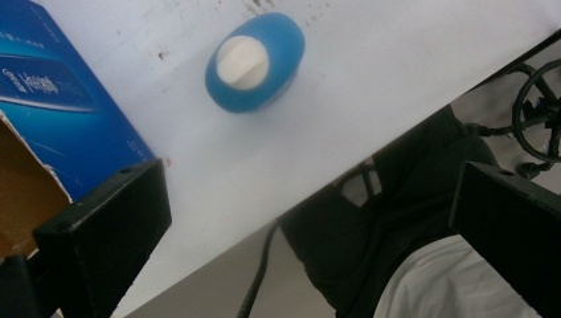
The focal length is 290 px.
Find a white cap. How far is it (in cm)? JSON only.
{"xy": [242, 56], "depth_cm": 17.4}
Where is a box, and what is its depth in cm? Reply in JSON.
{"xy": [70, 139], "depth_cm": 25.6}
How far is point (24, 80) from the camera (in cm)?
24.6
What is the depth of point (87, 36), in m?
0.352
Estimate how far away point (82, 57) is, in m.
0.357
